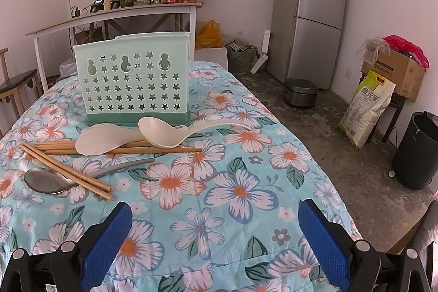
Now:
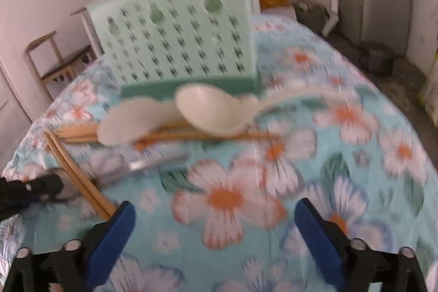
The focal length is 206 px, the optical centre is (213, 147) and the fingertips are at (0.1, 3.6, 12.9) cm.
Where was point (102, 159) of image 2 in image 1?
[83, 163]
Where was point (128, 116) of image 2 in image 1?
[100, 136]
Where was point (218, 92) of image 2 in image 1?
[163, 123]
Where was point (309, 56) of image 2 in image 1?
[227, 98]
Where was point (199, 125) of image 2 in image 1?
[153, 143]
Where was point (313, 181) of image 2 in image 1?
[222, 171]
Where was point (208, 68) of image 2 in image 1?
[156, 106]
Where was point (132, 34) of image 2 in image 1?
[105, 76]
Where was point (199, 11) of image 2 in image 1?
[154, 67]
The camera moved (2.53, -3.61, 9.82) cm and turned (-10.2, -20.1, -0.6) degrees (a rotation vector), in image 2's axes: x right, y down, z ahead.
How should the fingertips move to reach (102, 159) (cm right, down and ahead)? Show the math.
In image 1: (83, 163)
Lens distortion: too large to triangulate
Estimated depth ≈ 17.7 cm
Right of the camera ≈ -10.6 cm
Down from the camera ≈ 1.2 cm
From the fingertips = (right, down, depth) - fingertips = (-10.6, 1.2, 17.7) - (0.1, 3.6, 12.9) = (-10.7, -2.4, 4.8) cm
Between the fingers? no
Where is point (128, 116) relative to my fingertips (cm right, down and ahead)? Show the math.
In image 1: (100, 136)
Lens distortion: too large to triangulate
Estimated depth ≈ 20.1 cm
Right of the camera ≈ -8.9 cm
Down from the camera ≈ -3.2 cm
From the fingertips = (right, down, depth) - fingertips = (-8.9, -3.2, 20.1) - (0.1, 3.6, 12.9) = (-9.0, -6.8, 7.2) cm
Between the fingers? no
